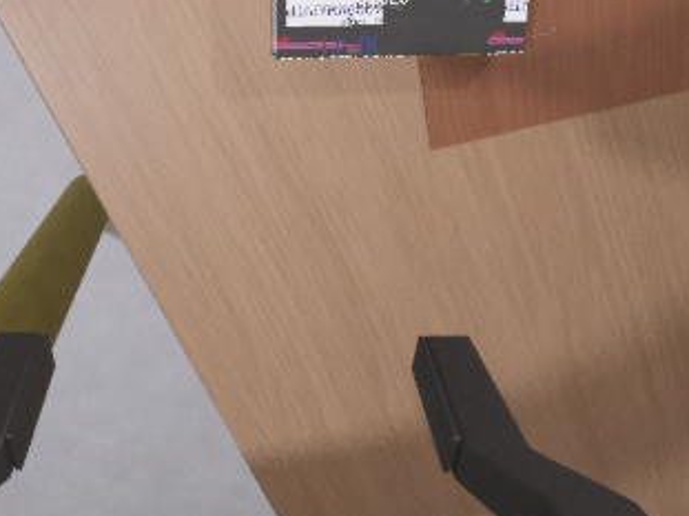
the surface at (656, 266) z distance from camera - 49.6 centimeters
the surface at (574, 198) to the surface at (76, 514) dist - 127.5 centimeters
the surface at (218, 421) depth value - 129.0 centimeters
the surface at (574, 198) z distance from camera - 45.9 centimeters
camera depth of the surface at (240, 503) - 138.7 centimeters
measured depth of the surface at (76, 514) - 131.3 centimeters
